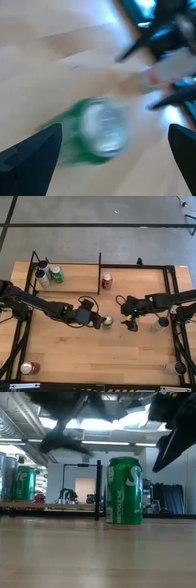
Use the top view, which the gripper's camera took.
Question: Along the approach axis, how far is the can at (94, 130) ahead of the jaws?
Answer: 3.7 cm

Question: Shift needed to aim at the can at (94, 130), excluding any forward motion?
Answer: left 1.4 cm, down 2.2 cm

